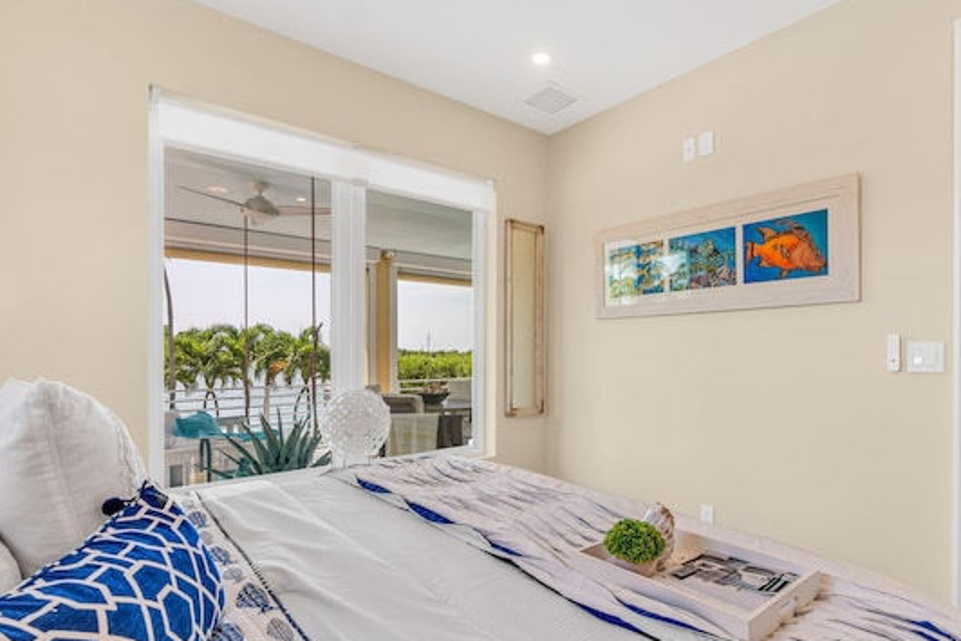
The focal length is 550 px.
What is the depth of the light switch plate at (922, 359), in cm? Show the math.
Endpoints: (905, 357), (944, 357)
Real size: about 14.5 cm
Apparent size = 944 - 905 = 39 px
Depth = focal length * real size / apparent size = 550 * 14.5 / 39 = 204.5 cm
